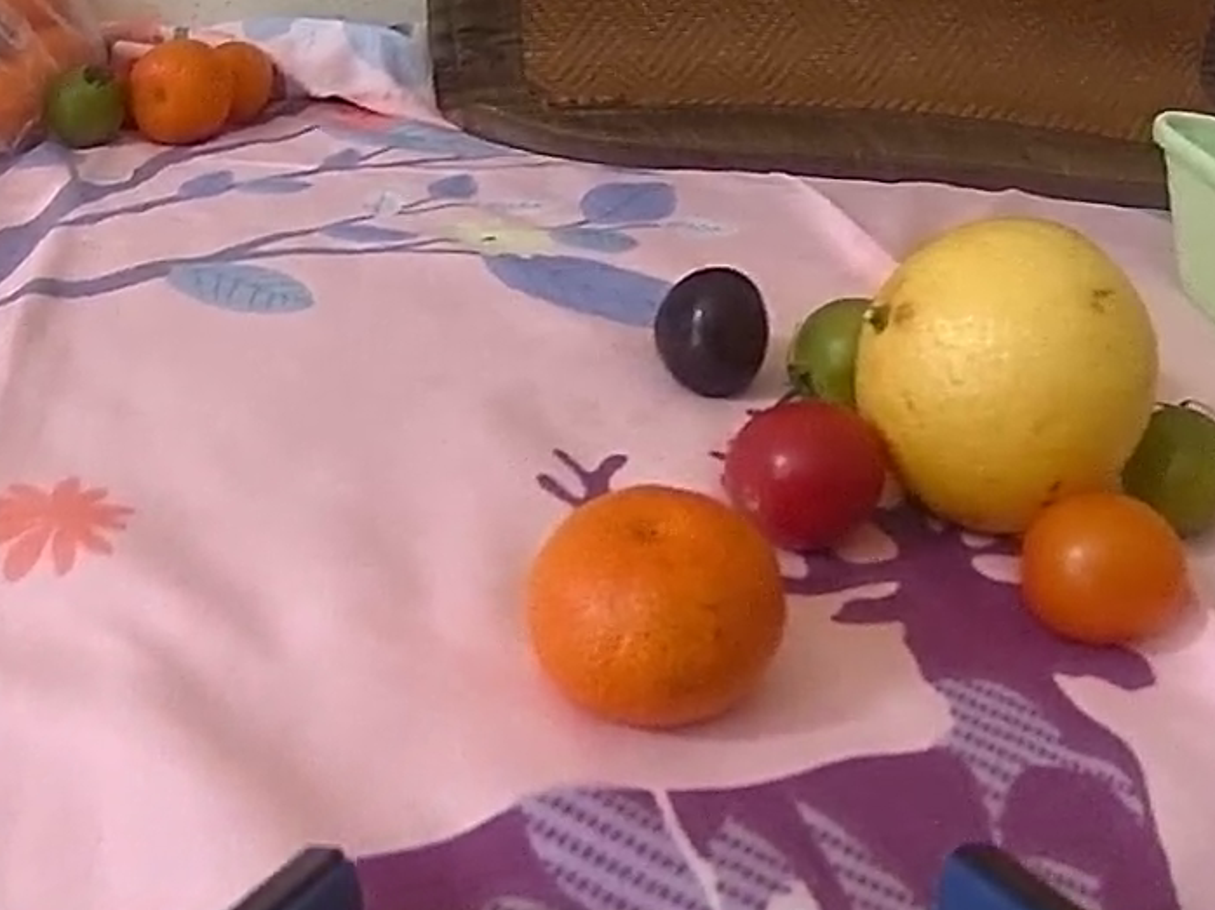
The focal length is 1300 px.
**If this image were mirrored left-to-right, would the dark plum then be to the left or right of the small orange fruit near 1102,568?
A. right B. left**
A. right

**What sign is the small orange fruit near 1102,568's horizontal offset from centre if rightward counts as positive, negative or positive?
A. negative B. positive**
B. positive

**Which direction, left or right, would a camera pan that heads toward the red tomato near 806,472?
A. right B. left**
A. right

